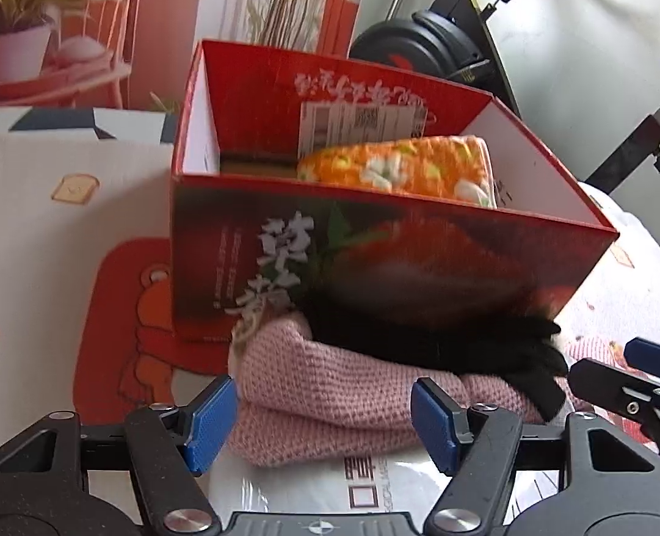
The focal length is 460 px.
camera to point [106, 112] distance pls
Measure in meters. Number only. 0.487
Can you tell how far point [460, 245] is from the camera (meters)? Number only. 0.265
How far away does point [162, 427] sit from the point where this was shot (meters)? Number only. 0.088
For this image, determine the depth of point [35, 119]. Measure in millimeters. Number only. 444
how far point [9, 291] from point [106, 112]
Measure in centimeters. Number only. 30.1
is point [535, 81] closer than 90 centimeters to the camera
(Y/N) N.
